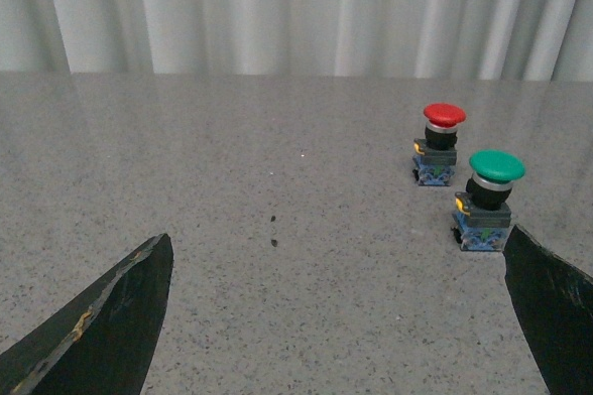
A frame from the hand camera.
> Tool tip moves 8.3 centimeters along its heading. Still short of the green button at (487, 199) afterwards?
yep
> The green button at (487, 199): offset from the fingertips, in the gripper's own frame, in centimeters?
right by 13.5 centimeters; down by 10.6 centimeters; forward by 16.7 centimeters
